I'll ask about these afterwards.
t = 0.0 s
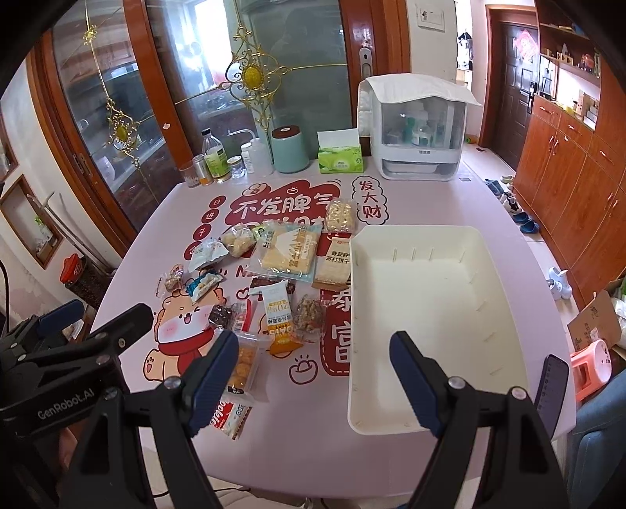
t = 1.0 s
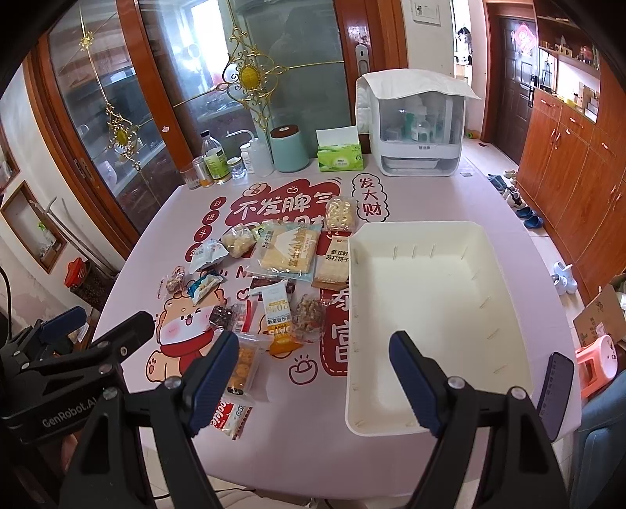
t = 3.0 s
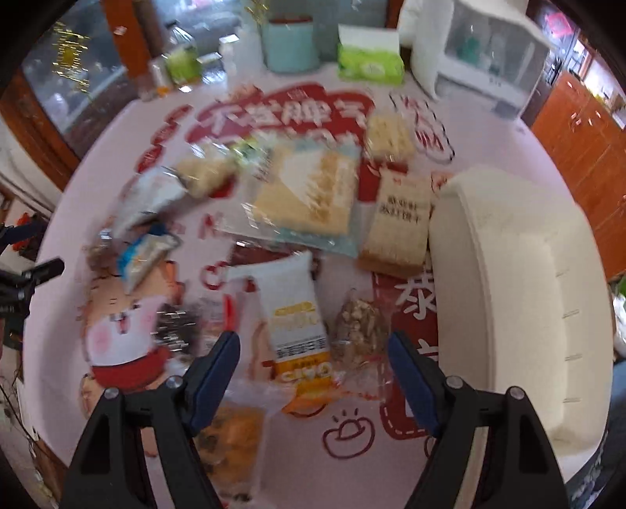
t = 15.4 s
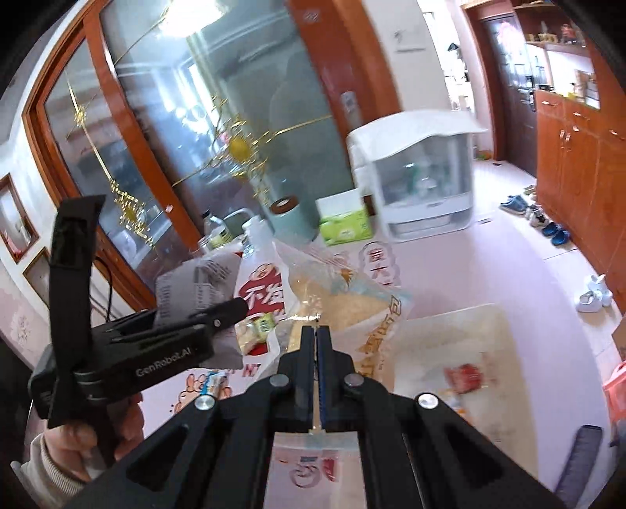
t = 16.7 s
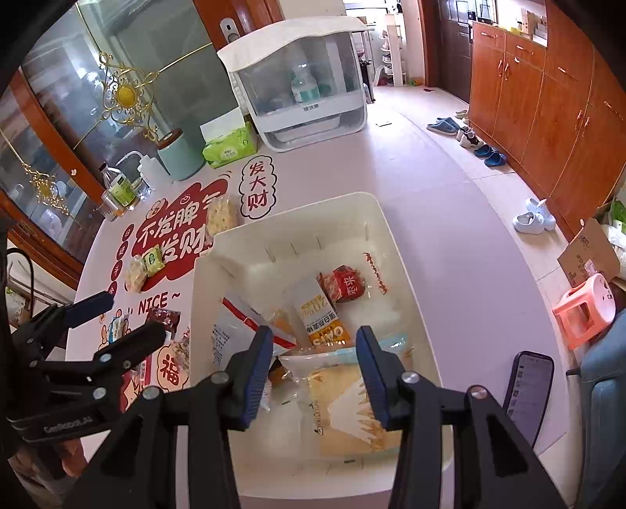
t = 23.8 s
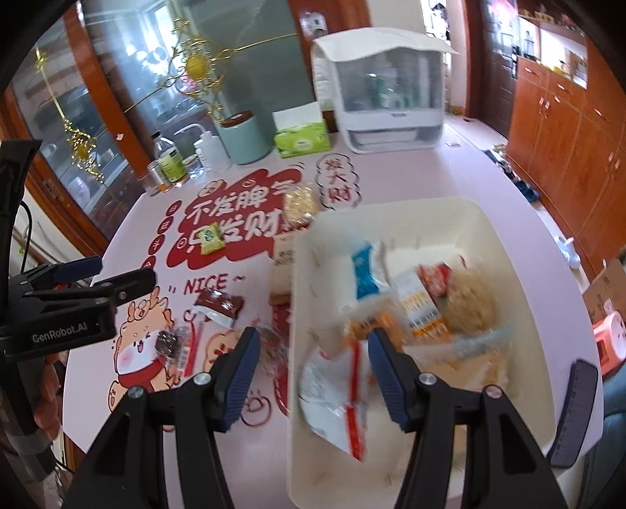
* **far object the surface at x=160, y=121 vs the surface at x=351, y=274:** The surface at x=160, y=121
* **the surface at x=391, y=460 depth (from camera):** 19 centimetres
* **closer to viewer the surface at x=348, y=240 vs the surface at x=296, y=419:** The surface at x=296, y=419
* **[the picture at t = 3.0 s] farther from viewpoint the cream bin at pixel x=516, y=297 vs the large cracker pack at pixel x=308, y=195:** The large cracker pack
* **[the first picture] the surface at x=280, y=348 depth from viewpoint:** 36 centimetres
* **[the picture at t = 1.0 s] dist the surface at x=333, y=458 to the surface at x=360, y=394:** 10 centimetres
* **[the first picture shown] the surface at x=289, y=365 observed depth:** 35 centimetres
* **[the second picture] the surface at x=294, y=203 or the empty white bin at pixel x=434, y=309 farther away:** The surface at x=294, y=203
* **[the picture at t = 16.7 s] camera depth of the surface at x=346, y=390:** 20 centimetres
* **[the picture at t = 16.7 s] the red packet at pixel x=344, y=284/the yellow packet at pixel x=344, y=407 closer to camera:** The yellow packet
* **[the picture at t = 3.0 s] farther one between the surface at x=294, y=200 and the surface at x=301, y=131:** The surface at x=301, y=131
